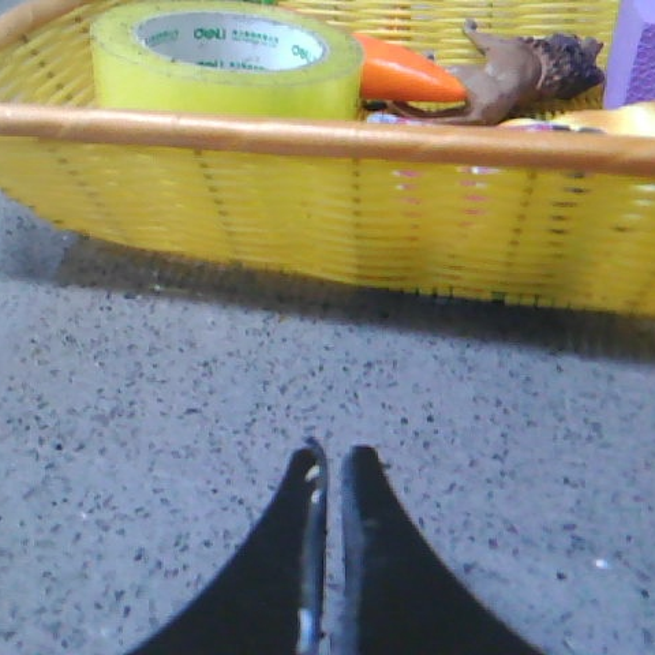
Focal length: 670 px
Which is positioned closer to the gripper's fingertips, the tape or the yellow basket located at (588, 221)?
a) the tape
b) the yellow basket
b) the yellow basket
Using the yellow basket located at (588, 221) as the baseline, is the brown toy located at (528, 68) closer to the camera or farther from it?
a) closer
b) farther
b) farther
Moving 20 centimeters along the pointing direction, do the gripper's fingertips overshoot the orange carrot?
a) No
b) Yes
a) No
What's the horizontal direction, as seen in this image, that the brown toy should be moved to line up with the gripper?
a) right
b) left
b) left
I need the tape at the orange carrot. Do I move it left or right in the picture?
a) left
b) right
b) right
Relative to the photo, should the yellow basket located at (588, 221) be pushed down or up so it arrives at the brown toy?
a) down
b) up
b) up
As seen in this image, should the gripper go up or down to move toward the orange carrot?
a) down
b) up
b) up
